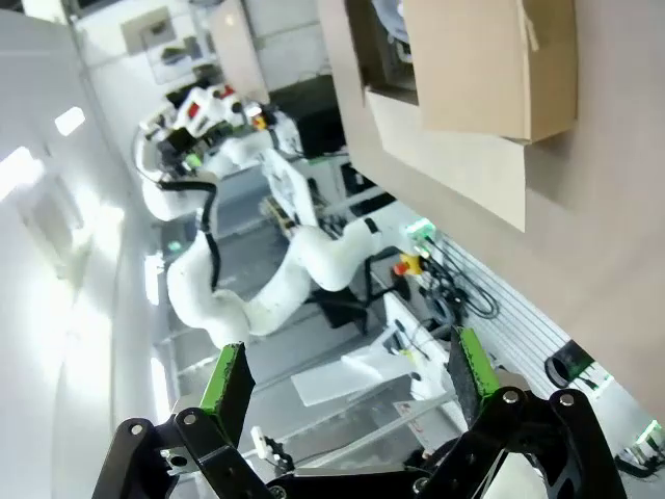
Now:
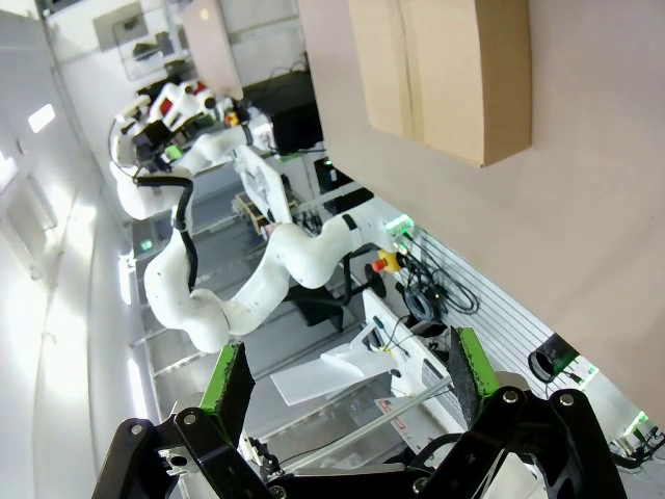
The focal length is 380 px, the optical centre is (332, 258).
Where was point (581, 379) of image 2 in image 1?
[596, 386]
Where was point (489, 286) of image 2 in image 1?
[509, 290]
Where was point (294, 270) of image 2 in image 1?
[315, 273]
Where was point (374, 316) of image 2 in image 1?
[395, 319]
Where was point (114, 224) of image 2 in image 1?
[143, 225]
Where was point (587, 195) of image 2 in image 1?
[599, 198]
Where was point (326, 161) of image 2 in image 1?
[350, 165]
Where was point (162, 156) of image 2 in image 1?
[183, 164]
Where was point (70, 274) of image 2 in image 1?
[96, 274]
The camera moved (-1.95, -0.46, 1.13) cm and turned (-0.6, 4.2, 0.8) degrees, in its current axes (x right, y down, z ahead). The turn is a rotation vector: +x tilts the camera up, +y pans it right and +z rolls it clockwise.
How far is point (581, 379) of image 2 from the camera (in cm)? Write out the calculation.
Match in image 1: (596, 386)
Lens distortion: too large to triangulate
Depth by eye ~ 64.2 cm
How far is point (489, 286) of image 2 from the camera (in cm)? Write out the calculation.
Match in image 1: (509, 290)
Lens distortion: too large to triangulate
Depth by eye ~ 90.3 cm
